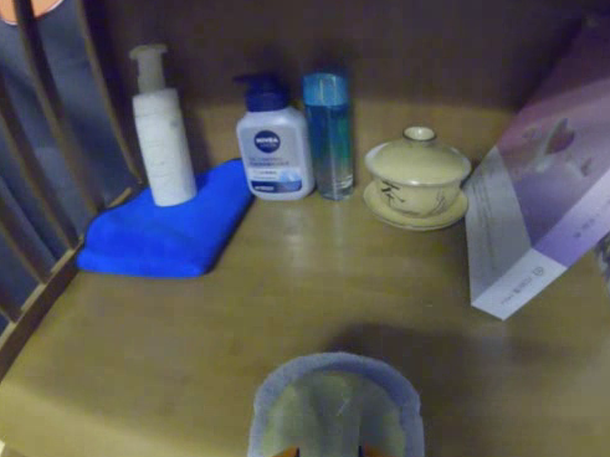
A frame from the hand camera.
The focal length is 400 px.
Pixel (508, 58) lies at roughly 26.3 cm from the camera.
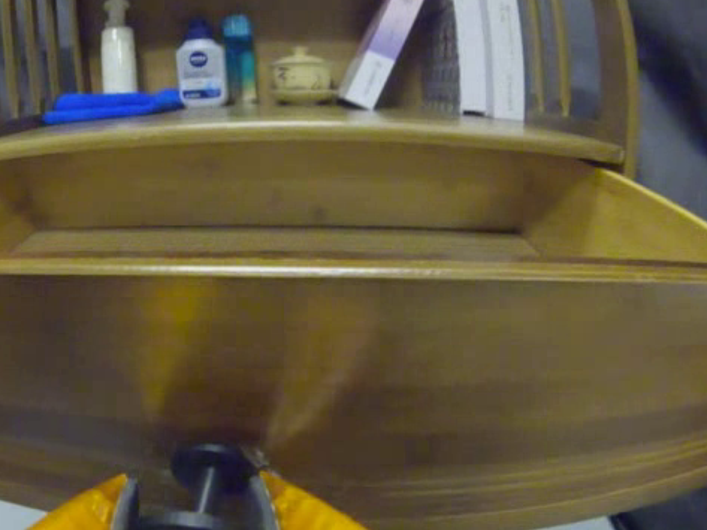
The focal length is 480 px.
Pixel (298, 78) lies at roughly 52.3 cm from the camera.
